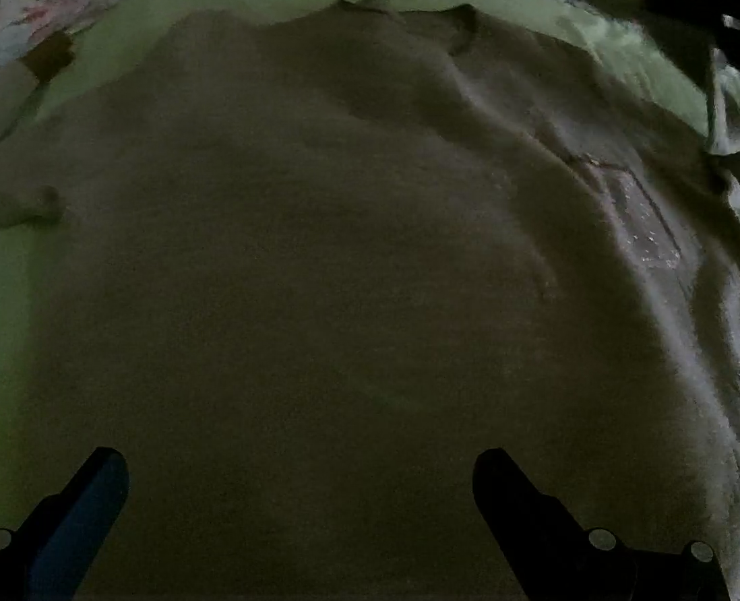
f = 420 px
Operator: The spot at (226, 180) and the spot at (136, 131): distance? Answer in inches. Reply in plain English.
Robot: The spot at (226, 180) and the spot at (136, 131) sit about 3.6 inches from each other.
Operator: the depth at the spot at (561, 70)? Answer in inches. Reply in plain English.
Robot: The distance between the lens and the spot at (561, 70) is 11.5 inches.
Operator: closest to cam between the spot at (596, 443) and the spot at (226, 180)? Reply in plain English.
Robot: Of the two, the spot at (596, 443) and the spot at (226, 180), the one nearest the camera is the spot at (596, 443).
